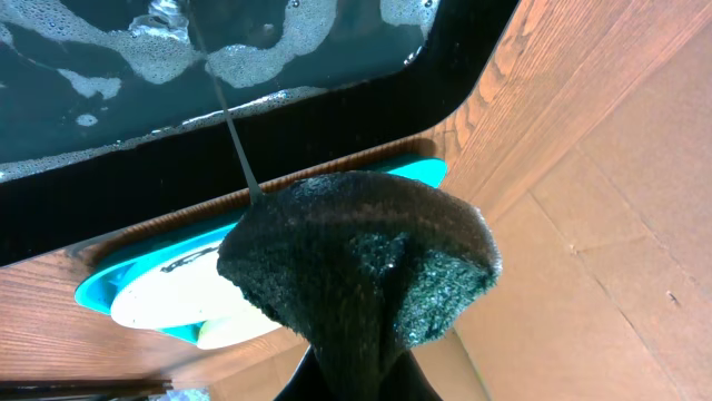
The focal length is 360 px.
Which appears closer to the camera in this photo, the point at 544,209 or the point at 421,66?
the point at 421,66

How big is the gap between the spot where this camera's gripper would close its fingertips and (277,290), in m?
0.031

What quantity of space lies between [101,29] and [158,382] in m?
0.728

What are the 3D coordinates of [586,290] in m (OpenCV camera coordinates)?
(0.392, 0.151, 0.611)

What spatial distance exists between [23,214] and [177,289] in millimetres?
193

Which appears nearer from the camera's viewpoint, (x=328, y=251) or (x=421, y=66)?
(x=328, y=251)

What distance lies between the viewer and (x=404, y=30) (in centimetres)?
17.2

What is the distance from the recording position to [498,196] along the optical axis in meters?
0.572

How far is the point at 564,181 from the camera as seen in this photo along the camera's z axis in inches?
22.50

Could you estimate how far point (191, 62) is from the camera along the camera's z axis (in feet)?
0.463

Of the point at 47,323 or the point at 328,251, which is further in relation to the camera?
the point at 47,323

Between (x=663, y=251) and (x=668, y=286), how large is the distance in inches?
2.04

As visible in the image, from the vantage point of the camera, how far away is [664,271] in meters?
0.470

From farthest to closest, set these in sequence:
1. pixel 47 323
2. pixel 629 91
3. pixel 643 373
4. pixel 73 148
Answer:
pixel 643 373 > pixel 629 91 > pixel 47 323 > pixel 73 148

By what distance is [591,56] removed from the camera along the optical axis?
0.291 meters

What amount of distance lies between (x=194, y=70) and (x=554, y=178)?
1.938 feet

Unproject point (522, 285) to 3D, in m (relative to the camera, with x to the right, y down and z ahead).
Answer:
(0.360, 0.183, 0.782)

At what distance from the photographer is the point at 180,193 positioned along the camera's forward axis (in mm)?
158

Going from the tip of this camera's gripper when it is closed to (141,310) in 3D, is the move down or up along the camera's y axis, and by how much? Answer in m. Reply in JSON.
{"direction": "down", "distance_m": 0.058}

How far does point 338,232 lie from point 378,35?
134mm

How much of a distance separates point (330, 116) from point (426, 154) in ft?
0.512

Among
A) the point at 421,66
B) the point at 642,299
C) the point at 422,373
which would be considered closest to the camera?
the point at 422,373

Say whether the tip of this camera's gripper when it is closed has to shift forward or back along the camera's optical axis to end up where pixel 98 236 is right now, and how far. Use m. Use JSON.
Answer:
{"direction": "forward", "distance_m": 0.052}

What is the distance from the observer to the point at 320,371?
63 millimetres

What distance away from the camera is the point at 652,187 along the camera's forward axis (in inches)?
17.63

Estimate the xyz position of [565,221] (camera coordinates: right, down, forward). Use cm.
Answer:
(35.0, 3.3, 60.1)

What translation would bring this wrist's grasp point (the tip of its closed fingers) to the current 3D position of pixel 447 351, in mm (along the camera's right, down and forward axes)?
(302, 462, 1096)
